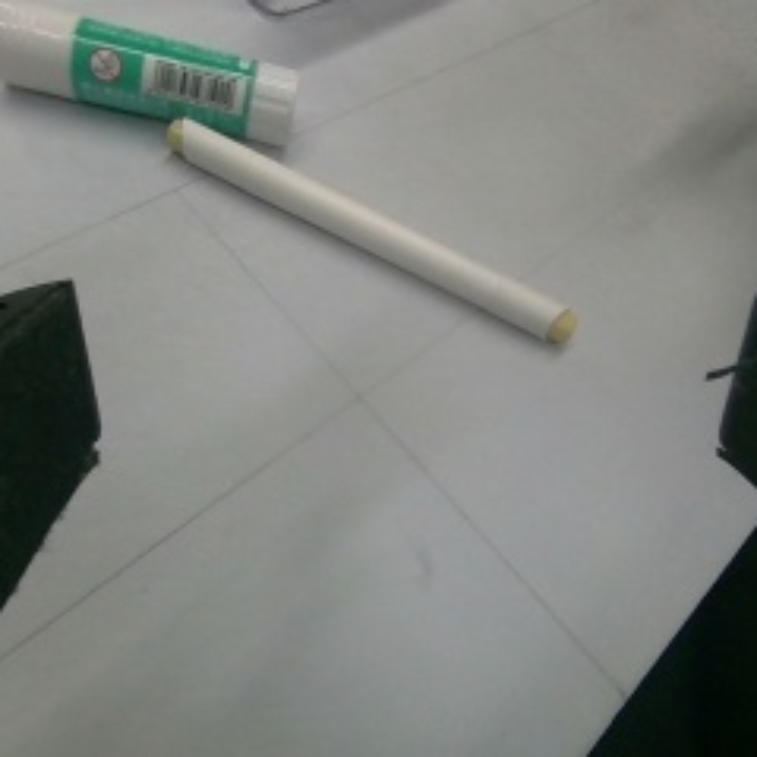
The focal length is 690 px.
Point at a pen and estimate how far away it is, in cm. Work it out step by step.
Position in the image: (373, 234)
Edge pixels: (167, 130), (573, 333)
Size in the image = √((573 - 167)² + (333 - 130)²) = 454 px
Real size ≈ 14.8 cm
Distance from the camera = focal length · real size / size in the image = 690 · 14.8 / 454 = 22.5 cm
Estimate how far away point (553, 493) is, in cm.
20.3
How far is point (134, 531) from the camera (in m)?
0.17
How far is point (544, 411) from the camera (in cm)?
21.5
